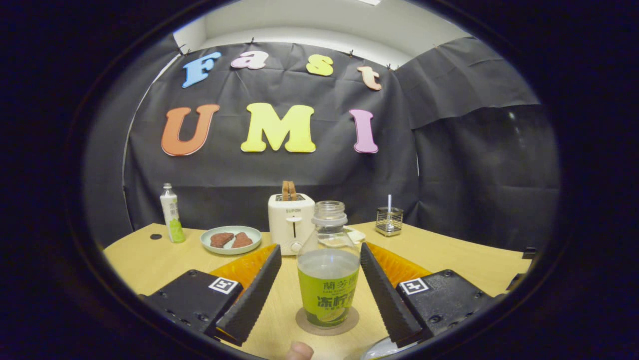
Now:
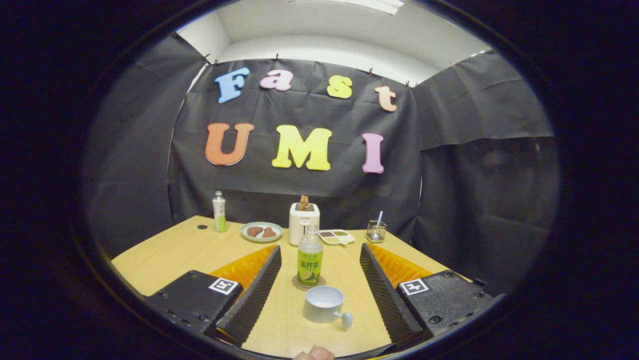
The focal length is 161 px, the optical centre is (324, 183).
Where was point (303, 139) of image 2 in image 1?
[280, 117]
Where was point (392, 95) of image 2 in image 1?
[376, 75]
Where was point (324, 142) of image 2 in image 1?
[305, 120]
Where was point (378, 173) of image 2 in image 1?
[372, 154]
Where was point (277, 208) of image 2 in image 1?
[252, 206]
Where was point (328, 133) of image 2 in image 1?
[310, 110]
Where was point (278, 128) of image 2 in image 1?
[249, 107]
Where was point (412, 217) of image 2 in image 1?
[414, 203]
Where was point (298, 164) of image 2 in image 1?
[275, 146]
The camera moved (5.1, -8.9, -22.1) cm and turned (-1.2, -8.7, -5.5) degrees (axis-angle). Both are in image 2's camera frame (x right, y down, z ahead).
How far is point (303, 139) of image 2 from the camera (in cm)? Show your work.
In image 1: (280, 117)
Lens distortion: too large to triangulate
Depth by eye: about 91.9 cm
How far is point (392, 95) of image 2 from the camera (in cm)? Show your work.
In image 1: (376, 75)
Lens distortion: too large to triangulate
Depth by eye: about 104.1 cm
